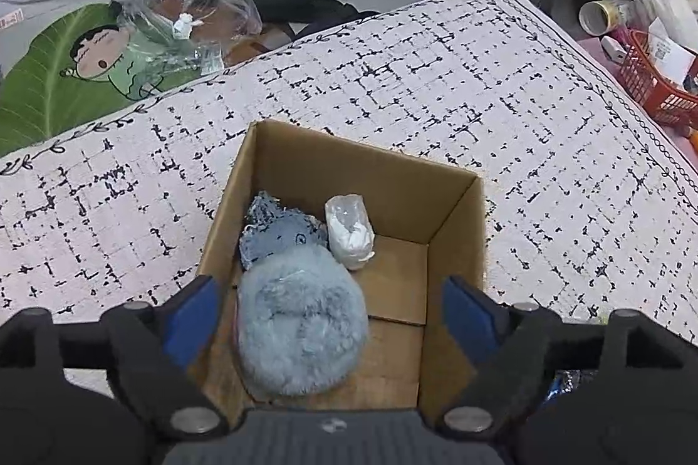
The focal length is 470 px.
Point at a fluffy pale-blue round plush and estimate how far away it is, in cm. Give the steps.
Position in the image: (300, 318)
Endpoints: (237, 320), (367, 320)
Span in the image = 367 - 237 = 130 px
Physical span ≈ 7.0 cm
Distance = focal length · physical span / span in the image = 470 · 7.0 / 130 = 25.3 cm
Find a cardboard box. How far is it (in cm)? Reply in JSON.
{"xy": [425, 207], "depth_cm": 31.1}
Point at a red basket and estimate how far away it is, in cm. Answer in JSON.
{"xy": [666, 103], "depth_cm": 51.6}
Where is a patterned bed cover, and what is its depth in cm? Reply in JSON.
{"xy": [91, 219], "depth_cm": 30.7}
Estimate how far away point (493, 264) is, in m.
0.357
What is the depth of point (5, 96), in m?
0.825
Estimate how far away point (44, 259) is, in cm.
28.2
